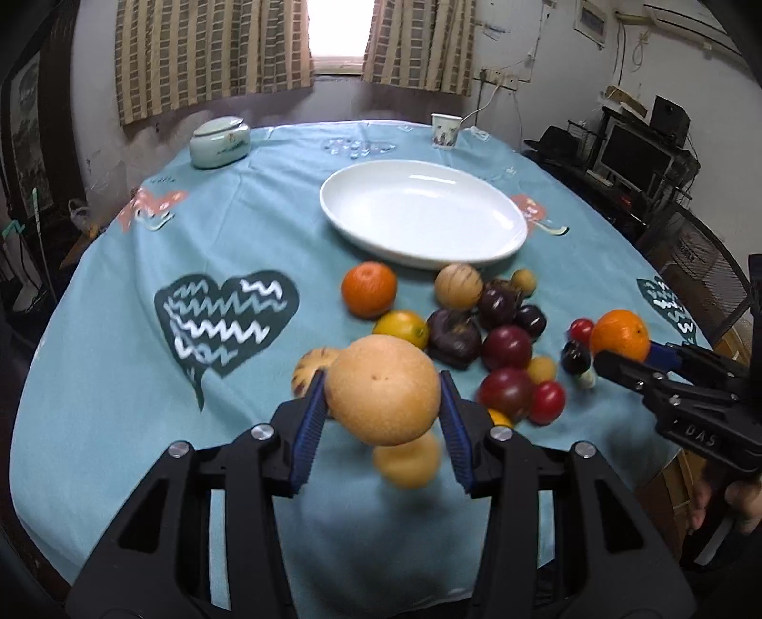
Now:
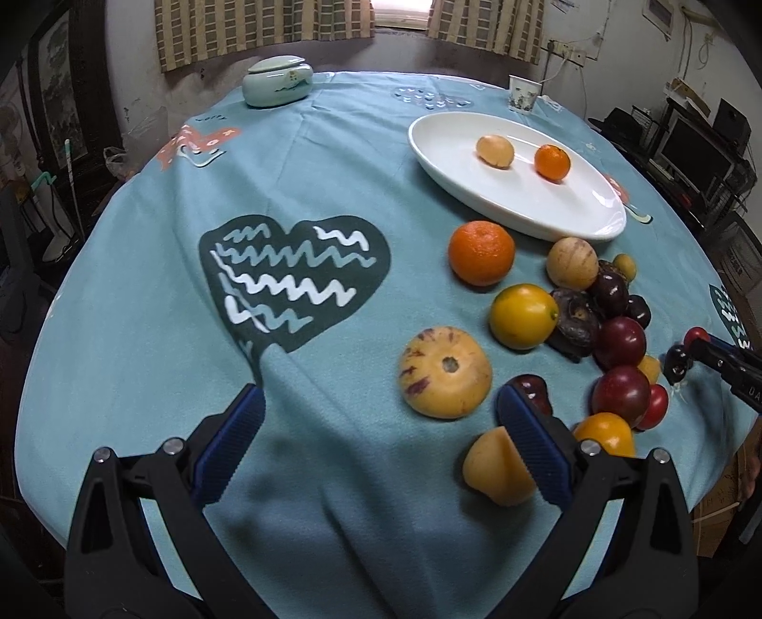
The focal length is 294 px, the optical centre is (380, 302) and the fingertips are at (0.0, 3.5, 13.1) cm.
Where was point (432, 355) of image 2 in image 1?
[308, 366]
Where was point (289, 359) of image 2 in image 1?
[222, 381]
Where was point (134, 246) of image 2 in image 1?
[103, 300]
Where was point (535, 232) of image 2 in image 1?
[423, 265]
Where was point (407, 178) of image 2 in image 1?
[319, 231]
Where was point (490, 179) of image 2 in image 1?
[393, 222]
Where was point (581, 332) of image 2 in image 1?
[457, 344]
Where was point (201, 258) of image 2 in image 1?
[156, 309]
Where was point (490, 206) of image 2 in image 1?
[381, 249]
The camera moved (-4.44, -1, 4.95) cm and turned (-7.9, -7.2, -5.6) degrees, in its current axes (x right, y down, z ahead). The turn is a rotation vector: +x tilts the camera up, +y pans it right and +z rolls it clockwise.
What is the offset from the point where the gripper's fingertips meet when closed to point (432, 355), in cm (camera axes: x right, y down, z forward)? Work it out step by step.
In image 1: (308, 366)
Lens distortion: small
Without the rotation = (308, 366) rotated by (7.9, 7.2, 5.6) degrees = (343, 318)
Parallax in x = 343 - 432 = -89 px
Pixels from centre = 343 - 380 = -37 px
Depth = (focal length · move right - pixels from centre · move ahead) / parallax = (294 · (-4.44) - (-37) · 4.95) / (-89) = (-1305.36 - (-183.15)) / (-89) = -1122.21 / (-89) = 12.6 cm
Right of the camera = (x - centre x) · depth / focal length = (432 - 380) · 12.6 / 294 = 2.2 cm
Down from the camera = (y - centre y) · depth / focal length = (355 - 302) · 12.6 / 294 = 2.3 cm
Offset = (right, down, depth) - fingertips = (2.2, 2.3, 12.6) - (0.0, 3.5, 13.1) = (2.2, -1.2, -0.5) cm
Between the fingers? maybe
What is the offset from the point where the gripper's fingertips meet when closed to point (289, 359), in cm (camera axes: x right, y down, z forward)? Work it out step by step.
In image 1: (222, 381)
Lens distortion: too large to triangulate
Depth ≈ 13.9 cm
Right of the camera ≈ -4.5 cm
Down from the camera ≈ 2.9 cm
Offset = (right, down, depth) - fingertips = (-4.5, 2.9, 13.9) - (0.0, 3.5, 13.1) = (-4.5, -0.6, 0.8) cm
Between the fingers? maybe
